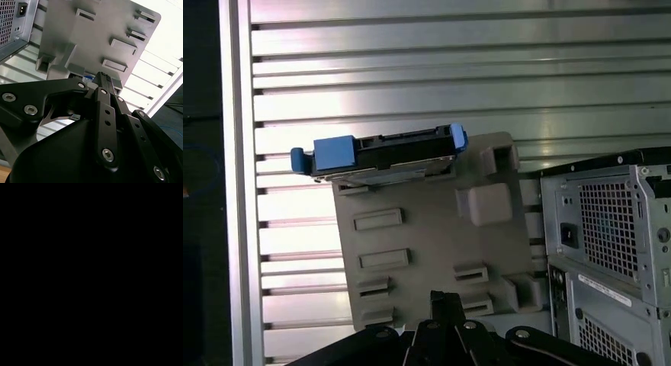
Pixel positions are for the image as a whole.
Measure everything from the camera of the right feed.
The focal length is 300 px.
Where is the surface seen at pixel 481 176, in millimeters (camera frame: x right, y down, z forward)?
(63, -12, 354)

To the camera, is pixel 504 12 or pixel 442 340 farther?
pixel 504 12

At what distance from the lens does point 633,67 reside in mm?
370

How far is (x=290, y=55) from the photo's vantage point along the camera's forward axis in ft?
1.182

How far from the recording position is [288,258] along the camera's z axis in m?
0.353

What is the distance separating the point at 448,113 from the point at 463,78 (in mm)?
47

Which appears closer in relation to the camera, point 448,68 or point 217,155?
point 448,68

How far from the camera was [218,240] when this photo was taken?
1.140 m

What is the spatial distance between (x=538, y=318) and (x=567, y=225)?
0.122m

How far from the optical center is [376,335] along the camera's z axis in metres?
0.104

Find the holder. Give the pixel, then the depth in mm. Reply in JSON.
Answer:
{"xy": [420, 237], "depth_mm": 349}

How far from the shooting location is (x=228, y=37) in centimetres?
35.7

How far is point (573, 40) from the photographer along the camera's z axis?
14.53 inches

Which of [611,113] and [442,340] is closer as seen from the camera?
[442,340]

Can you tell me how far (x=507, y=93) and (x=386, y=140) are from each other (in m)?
0.218

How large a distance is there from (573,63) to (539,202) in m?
0.178

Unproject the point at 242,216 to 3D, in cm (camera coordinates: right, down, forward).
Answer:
(-21.9, 3.5, 35.4)

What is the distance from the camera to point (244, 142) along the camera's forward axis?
354 millimetres
